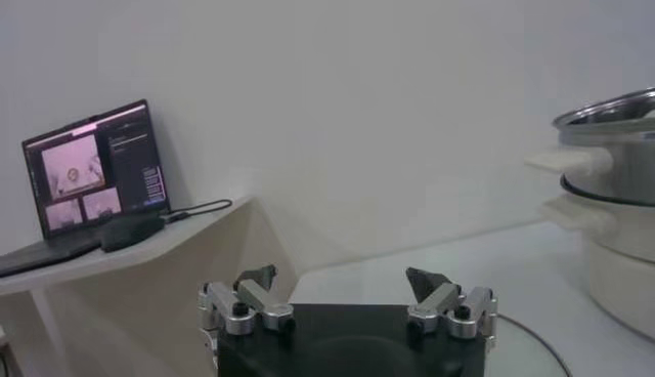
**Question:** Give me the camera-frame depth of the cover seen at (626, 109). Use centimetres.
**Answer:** ~40.5 centimetres

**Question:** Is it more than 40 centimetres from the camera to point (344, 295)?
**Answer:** Yes

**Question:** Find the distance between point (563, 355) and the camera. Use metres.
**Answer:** ~0.321 metres

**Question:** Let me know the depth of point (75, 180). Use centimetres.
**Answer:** ~77.6 centimetres

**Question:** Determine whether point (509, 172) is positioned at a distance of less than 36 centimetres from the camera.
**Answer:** No

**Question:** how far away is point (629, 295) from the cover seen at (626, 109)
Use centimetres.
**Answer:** ~23.3 centimetres

